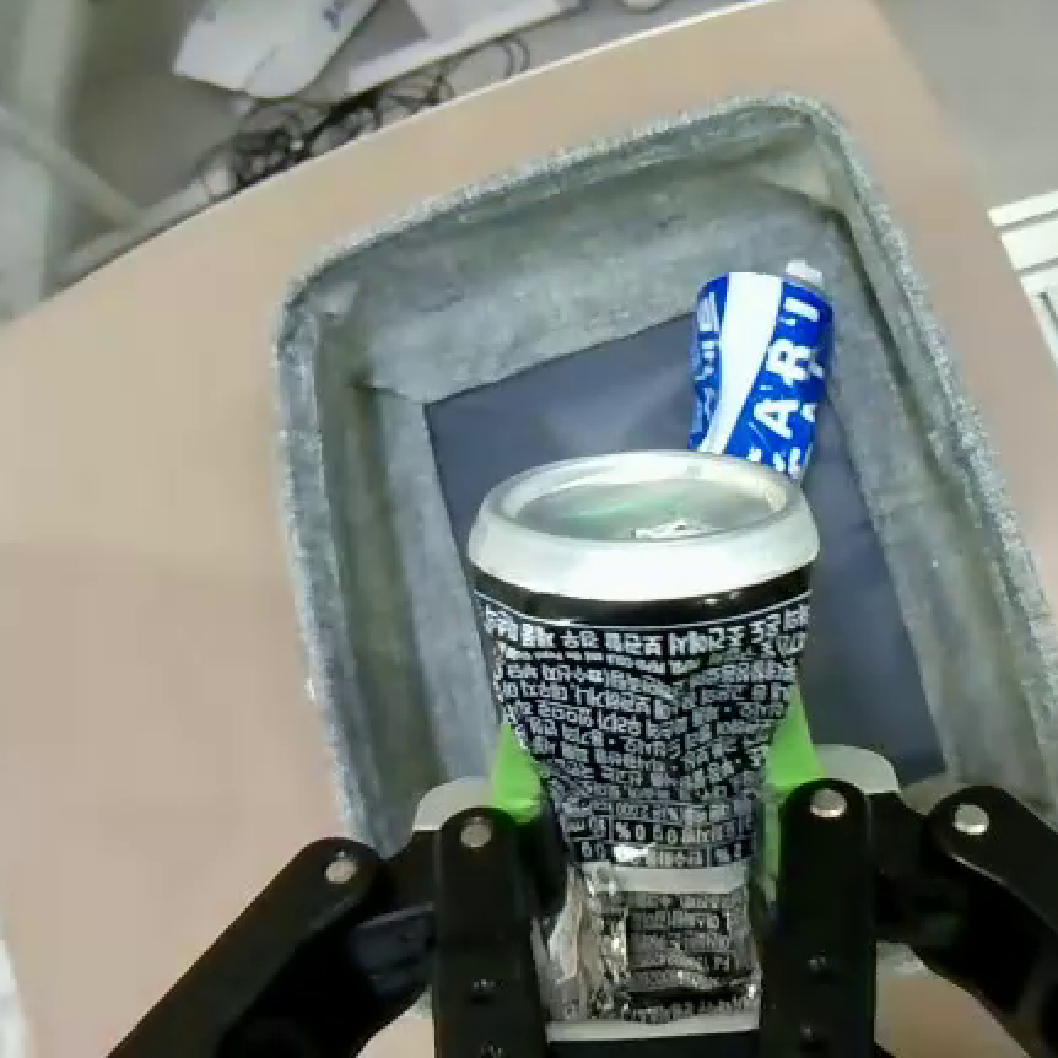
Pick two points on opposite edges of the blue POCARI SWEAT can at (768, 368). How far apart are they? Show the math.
Physical size ≈ 4.8 cm
Edge pixels: (692, 366), (825, 370)
Apparent size = √((825 - 692)² + (370 - 366)²) = 133 px
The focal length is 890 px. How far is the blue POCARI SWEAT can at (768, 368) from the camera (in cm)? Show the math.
Depth = focal length · physical size / apparent size = 890 · 4.8 / 133 = 32.1 cm
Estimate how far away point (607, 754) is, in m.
0.111
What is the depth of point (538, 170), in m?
0.316
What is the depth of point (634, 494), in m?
0.125
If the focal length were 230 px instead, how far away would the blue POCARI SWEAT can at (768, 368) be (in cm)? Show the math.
Depth = focal length · physical size / apparent size = 230 · 4.8 / 133 = 8.3 cm
